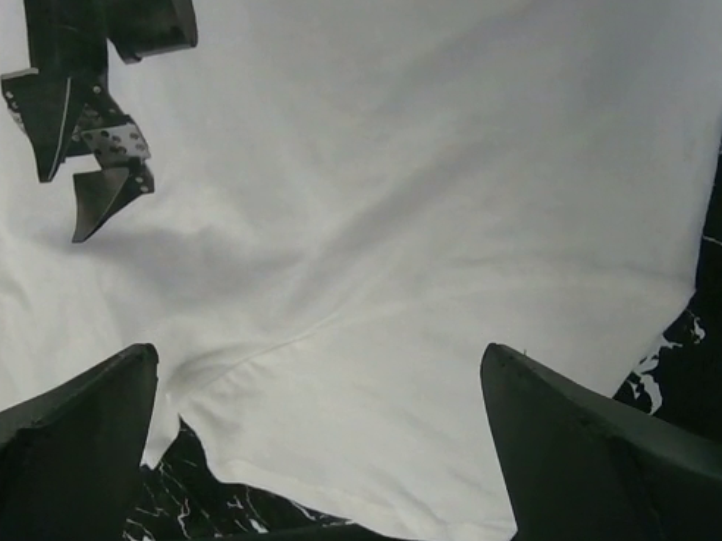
**Can you tell if point <366, 405> is closer to the camera than point <185, 186>?**
No

**Depth reading at point <310, 337>? Roughly is fine. Tell me briefly.**
Along the camera's viewing axis, point <310, 337> is 274 millimeters out.

**What's the camera depth reading for point <413, 277>? Roughly is fine. Tell me briefly.**
In camera coordinates, point <413, 277> has a depth of 246 millimeters.

**Compared with point <69, 260>, is point <143, 12> farther from the camera?**
No

**How far is point <421, 358> from me, looking through this camera? Roughly is fine. Tell me briefly.**
Point <421, 358> sits 265 millimeters from the camera.

**Distance of point <413, 277> relative to point <421, 358>? Roughly is fine. Tell me briefly.**
In the real scene, point <421, 358> and point <413, 277> are separated by 42 millimeters, point to point.

